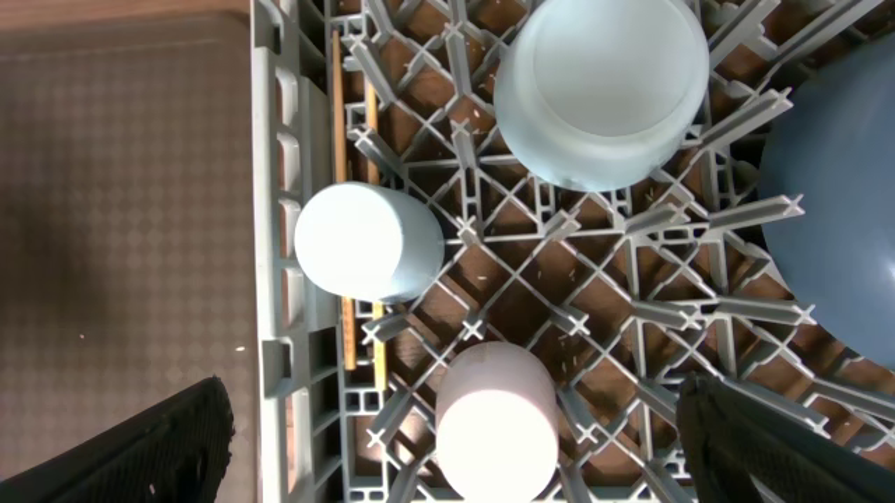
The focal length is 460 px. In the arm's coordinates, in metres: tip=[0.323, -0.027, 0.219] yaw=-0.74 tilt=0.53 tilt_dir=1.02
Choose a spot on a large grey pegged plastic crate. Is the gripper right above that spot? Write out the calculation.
Large grey pegged plastic crate: pixel (716, 211)
Going straight down, the gripper lands at: (478, 331)
Error right in the image ~ 0.153 m
Error up in the image ~ 0.079 m
Image right, in the arm's axes = (cos(yaw), sin(yaw)) = (cos(-0.74), sin(-0.74)) = (0.738, -0.674)
Image up, in the arm's axes = (-sin(yaw), cos(yaw)) = (0.674, 0.738)
Move = error right * image right + error up * image up = 0.153 * (0.738, -0.674) + 0.079 * (0.674, 0.738) = (0.166, -0.045) m
New position = tip + move = (0.323, -0.027) + (0.166, -0.045) = (0.489, -0.072) m
Length of the move = sqrt(0.166**2 + (-0.045)**2) = 0.172 m
Lined up (within 0.02 m)? 0.172 >= 0.02, so no
